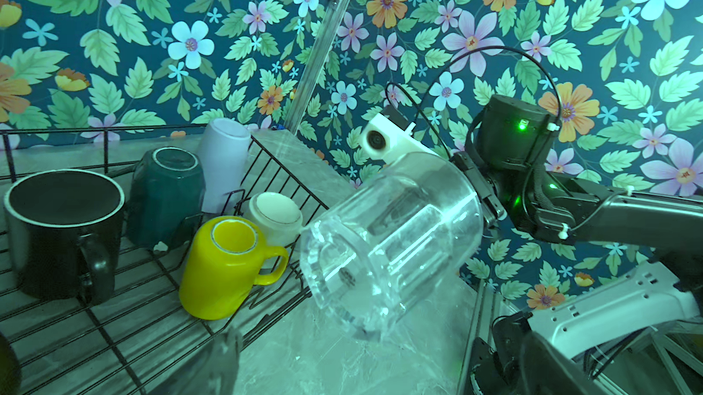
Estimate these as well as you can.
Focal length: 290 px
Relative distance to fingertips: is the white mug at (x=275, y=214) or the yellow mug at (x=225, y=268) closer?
yellow mug
